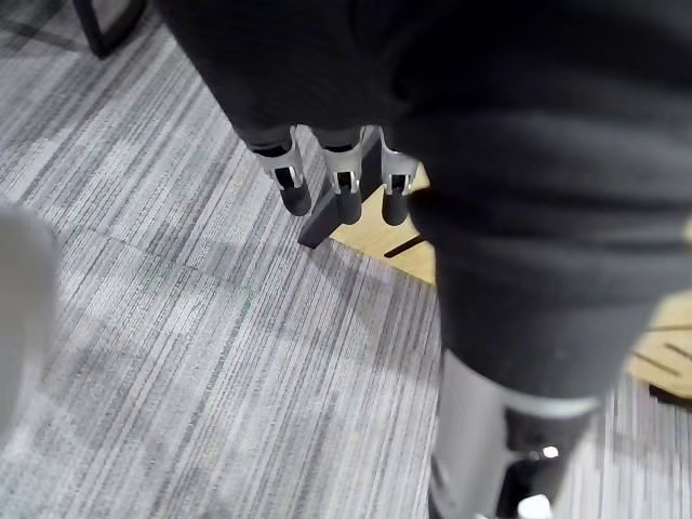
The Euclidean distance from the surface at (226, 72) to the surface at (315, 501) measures 60.0cm.
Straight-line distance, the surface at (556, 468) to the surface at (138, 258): 59.6cm.
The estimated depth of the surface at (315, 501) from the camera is 51.1cm.
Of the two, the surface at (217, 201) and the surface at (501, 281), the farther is the surface at (217, 201).
